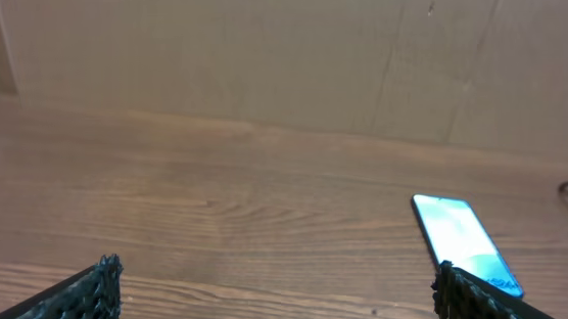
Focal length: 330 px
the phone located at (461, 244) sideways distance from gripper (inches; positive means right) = +7.9
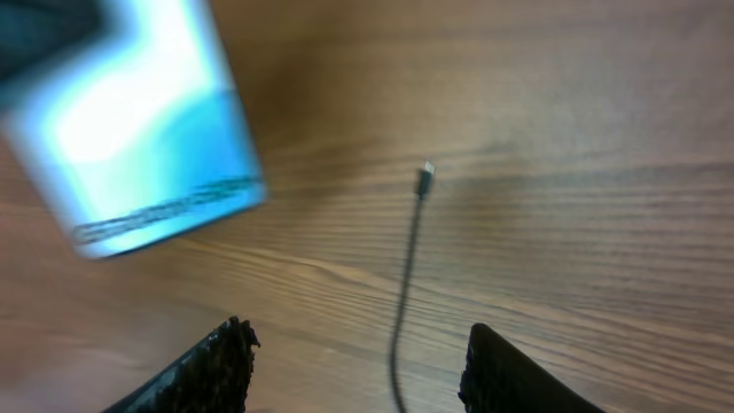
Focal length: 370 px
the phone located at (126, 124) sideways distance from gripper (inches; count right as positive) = -3.7
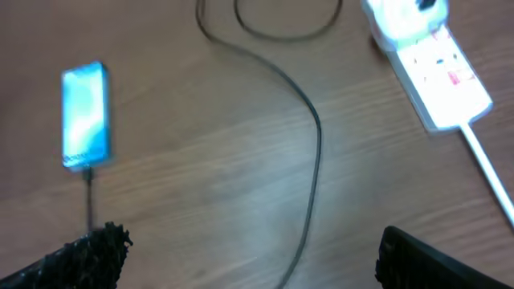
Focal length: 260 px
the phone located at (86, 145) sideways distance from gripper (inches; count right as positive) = -9.7
